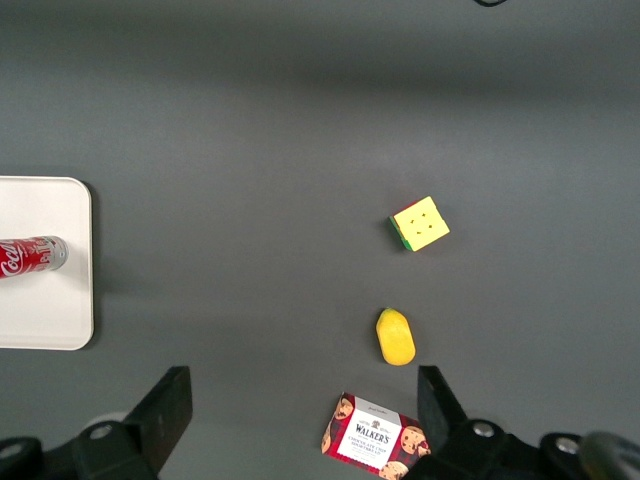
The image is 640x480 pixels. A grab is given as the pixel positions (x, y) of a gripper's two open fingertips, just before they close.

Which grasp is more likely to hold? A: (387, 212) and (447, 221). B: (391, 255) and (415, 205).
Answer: A

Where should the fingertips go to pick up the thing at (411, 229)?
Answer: [[402, 202], [430, 245]]

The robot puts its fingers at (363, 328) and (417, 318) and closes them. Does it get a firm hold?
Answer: Yes

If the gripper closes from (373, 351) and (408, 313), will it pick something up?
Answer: Yes

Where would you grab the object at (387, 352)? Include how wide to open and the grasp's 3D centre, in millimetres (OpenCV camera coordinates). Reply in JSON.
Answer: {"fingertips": [[371, 340], [415, 329]], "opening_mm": 66, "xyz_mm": [101, 139, 568]}

